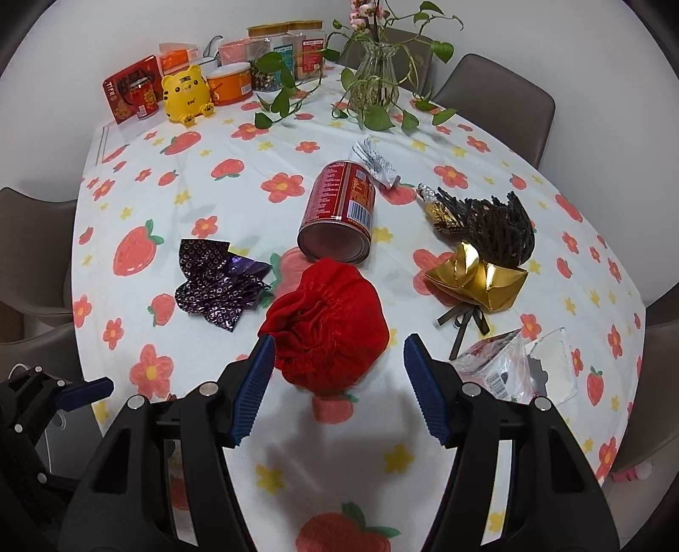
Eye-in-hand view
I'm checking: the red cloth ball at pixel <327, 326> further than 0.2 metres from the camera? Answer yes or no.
no

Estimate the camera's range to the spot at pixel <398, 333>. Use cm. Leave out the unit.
22.3

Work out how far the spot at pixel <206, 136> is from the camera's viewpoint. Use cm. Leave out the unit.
38.0

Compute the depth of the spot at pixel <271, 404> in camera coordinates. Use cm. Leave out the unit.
18.6

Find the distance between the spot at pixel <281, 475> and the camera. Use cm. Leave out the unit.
15.5

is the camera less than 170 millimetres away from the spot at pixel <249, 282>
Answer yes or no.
no

